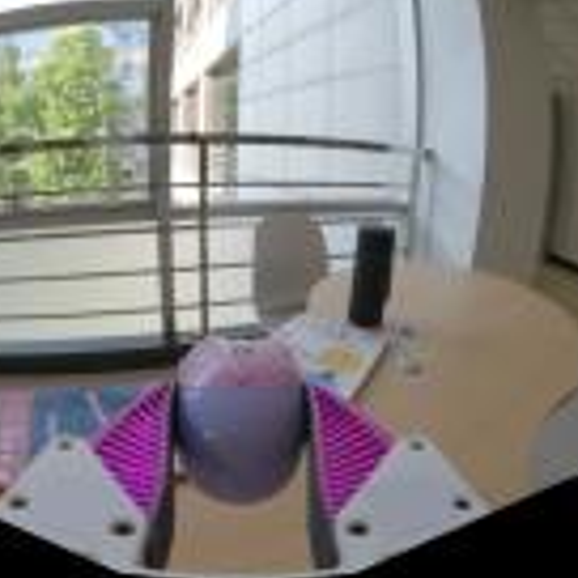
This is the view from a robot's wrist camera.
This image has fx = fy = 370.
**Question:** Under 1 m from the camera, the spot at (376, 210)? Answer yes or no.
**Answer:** No.

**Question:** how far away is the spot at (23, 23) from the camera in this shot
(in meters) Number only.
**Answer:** 1.06

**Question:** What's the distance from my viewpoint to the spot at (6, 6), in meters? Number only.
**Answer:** 0.97

